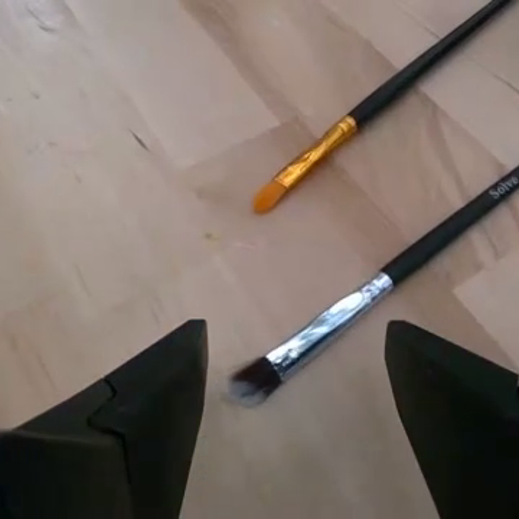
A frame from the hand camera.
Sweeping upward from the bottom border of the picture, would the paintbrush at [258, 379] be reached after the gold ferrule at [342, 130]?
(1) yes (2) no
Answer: (2)
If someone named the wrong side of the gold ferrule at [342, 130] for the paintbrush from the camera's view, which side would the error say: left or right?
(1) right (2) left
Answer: (1)
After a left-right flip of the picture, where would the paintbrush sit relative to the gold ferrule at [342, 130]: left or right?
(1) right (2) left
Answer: (1)
